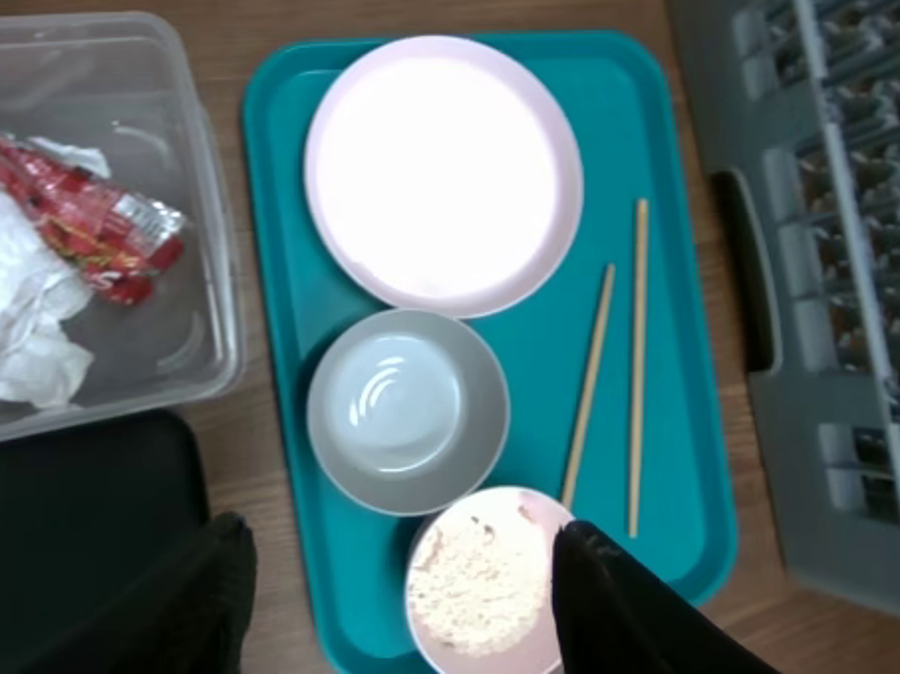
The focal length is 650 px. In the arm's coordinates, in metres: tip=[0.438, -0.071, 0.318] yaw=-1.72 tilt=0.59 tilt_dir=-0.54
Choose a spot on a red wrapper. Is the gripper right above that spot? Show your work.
Red wrapper: pixel (102, 225)
Spot straight below the gripper: (277, 412)
Offset right in the image ≈ -0.103 m
Offset up in the image ≈ 0.106 m
Image right, in the arm's axes = (cos(yaw), sin(yaw)) = (cos(-1.72), sin(-1.72)) = (-0.149, -0.989)
Image up, in the arm's axes = (-sin(yaw), cos(yaw)) = (0.989, -0.149)
Move = offset right * image right + offset up * image up = -0.103 * (-0.149, -0.989) + 0.106 * (0.989, -0.149) = (0.120, 0.086) m
New position = tip + move = (0.438, -0.071) + (0.120, 0.086) = (0.558, 0.015) m
Length of the move = sqrt(0.120^2 + 0.086^2) = 0.148 m
Lined up (within 0.02 m)? 0.148 >= 0.02, so no
